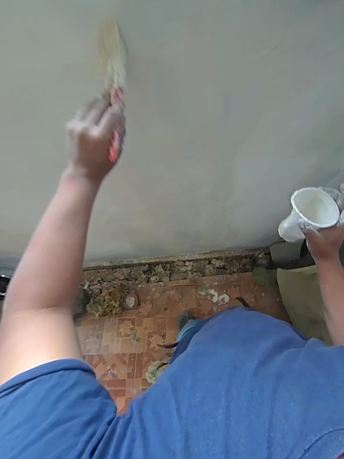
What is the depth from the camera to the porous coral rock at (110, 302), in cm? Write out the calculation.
Edges: (86, 306), (122, 306)
True span across the line of sight ≈ 23.0 cm
Apparent span = 122 - 86 = 36 px
Focal length ≈ 220 px
Depth = focal length × true span / apparent span = 220 × 23.0 / 36 = 140.6 cm
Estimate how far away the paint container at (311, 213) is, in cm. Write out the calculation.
Edges: (280, 223), (337, 223)
True span across the line of sight ≈ 11.8 cm
Apparent span = 337 - 280 = 57 px
Depth = focal length × true span / apparent span = 220 × 11.8 / 57 = 45.5 cm
